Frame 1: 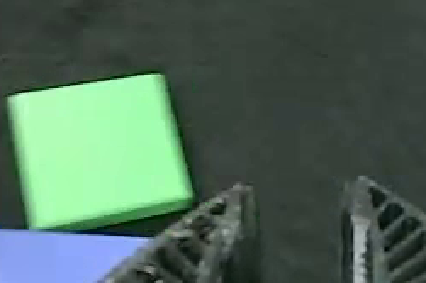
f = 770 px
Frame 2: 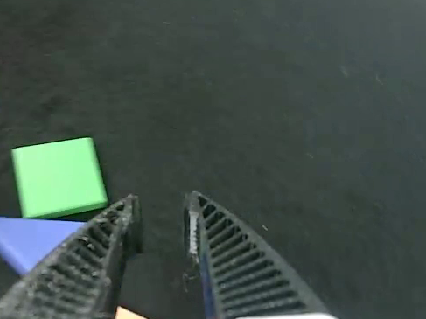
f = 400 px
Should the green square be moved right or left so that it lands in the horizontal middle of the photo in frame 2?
Right
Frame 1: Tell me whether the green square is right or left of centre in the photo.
Left
